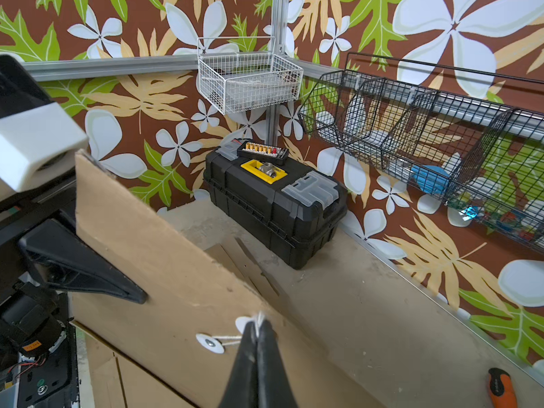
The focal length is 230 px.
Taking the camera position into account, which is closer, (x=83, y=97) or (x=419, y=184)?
(x=419, y=184)

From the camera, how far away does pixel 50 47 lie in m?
0.431

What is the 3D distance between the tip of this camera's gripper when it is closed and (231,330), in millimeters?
54

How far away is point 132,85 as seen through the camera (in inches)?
21.82

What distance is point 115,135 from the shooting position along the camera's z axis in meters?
0.581

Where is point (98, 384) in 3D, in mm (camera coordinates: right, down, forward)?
(-309, 298, 384)

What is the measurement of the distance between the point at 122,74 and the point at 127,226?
0.567 m

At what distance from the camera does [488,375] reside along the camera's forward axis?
46.8 centimetres

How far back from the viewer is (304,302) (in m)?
0.543

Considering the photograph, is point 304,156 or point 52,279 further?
point 304,156

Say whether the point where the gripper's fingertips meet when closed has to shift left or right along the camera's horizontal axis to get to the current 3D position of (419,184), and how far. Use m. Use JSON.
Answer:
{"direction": "right", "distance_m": 0.263}

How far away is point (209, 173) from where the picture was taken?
698 millimetres

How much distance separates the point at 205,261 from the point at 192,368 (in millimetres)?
156

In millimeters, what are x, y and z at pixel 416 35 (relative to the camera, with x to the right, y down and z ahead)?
(282, -308, 471)

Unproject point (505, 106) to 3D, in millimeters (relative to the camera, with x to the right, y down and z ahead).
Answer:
(370, -144, 392)

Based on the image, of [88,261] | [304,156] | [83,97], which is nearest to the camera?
[88,261]

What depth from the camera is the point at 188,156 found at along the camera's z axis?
75.1 cm

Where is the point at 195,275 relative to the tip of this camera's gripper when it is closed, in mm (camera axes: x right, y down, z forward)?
(-35, -14, 25)

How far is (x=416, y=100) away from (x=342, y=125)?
0.680 ft

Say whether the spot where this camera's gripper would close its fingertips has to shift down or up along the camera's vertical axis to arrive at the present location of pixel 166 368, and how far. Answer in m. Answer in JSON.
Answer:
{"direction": "down", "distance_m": 0.108}

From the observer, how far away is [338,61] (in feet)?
2.019

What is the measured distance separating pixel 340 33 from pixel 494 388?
75.0 cm

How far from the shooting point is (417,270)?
0.636m

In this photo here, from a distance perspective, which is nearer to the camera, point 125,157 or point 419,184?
point 419,184

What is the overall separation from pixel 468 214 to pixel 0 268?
531 mm

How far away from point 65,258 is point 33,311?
1.184ft

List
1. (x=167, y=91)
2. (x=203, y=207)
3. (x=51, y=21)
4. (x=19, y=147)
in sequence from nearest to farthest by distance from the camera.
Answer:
(x=19, y=147)
(x=51, y=21)
(x=167, y=91)
(x=203, y=207)
